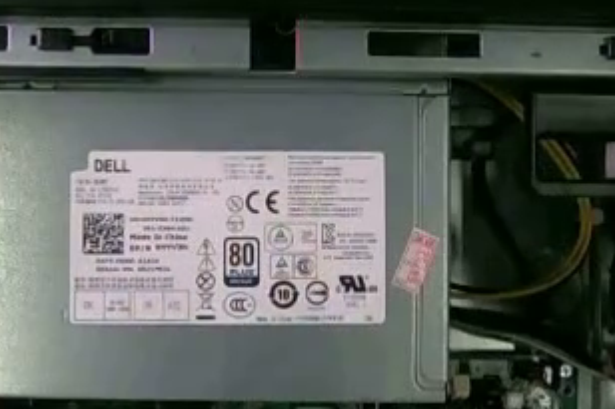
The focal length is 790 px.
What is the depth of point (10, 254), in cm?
19.4
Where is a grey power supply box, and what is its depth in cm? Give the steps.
Pixel: (190, 236)
Edges: (179, 80), (179, 398)
Apparent size = 398 - 80 = 318 px
Actual size ≈ 7.8 cm
Distance from the camera = focal length * actual size / apparent size = 790 * 7.8 / 318 = 19.4 cm
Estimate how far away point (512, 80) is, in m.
0.19
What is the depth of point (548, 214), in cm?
35.0
